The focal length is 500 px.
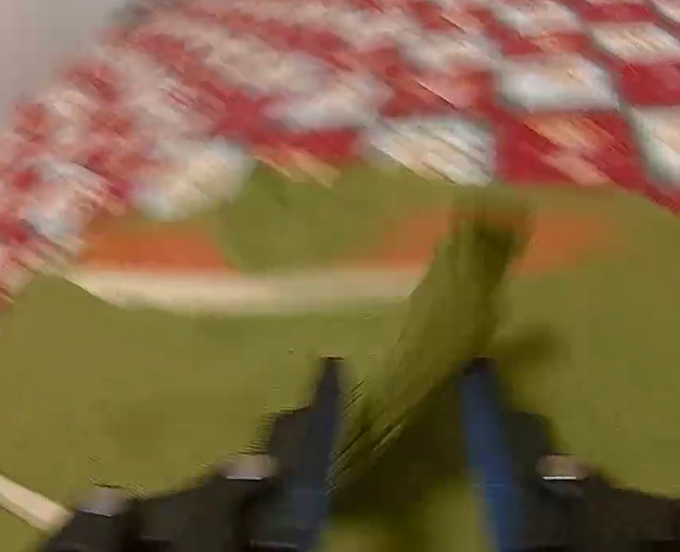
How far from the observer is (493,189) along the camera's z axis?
0.262 metres

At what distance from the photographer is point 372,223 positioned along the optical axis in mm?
265

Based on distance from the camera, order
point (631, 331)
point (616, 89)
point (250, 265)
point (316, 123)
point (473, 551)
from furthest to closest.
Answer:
point (316, 123) → point (616, 89) → point (250, 265) → point (631, 331) → point (473, 551)

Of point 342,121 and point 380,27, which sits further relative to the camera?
point 380,27

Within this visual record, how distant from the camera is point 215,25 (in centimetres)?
78.0

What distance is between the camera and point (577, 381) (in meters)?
0.162

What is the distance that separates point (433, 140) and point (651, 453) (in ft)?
0.793

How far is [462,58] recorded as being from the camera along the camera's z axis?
40.3 centimetres

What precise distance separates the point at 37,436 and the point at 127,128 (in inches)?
15.63

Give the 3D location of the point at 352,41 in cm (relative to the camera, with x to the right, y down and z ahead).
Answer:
(0.8, -25.7, 50.1)

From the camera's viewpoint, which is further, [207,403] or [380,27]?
[380,27]

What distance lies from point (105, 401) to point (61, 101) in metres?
0.782

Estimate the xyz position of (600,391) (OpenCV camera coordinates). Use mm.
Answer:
(92, 43, 156)

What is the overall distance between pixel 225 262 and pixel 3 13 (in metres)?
2.051

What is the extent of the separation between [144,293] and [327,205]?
0.120m

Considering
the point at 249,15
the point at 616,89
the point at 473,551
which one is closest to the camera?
the point at 473,551

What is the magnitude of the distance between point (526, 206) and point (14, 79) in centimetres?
211.1

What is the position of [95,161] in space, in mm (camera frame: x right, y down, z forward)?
(-262, -115, 469)

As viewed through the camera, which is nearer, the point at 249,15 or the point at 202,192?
the point at 202,192

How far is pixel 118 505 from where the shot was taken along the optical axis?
0.077 meters

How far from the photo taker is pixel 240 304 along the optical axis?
0.820 feet

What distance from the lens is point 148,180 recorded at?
0.392m

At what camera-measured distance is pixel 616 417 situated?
0.147m
